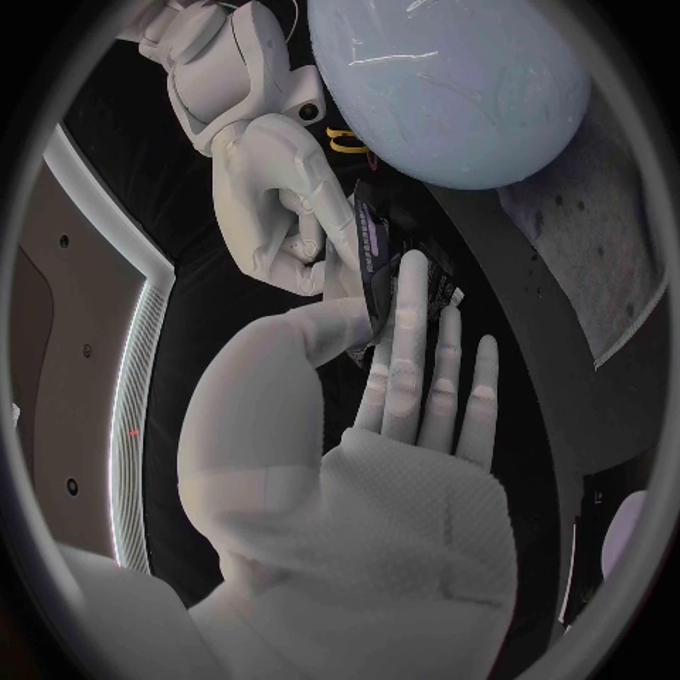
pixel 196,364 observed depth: 76.0 centimetres
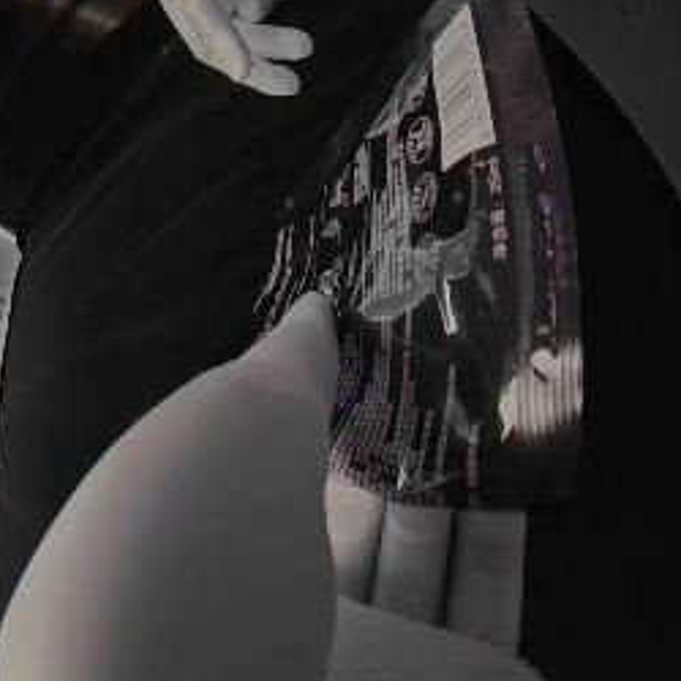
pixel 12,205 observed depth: 108.1 centimetres
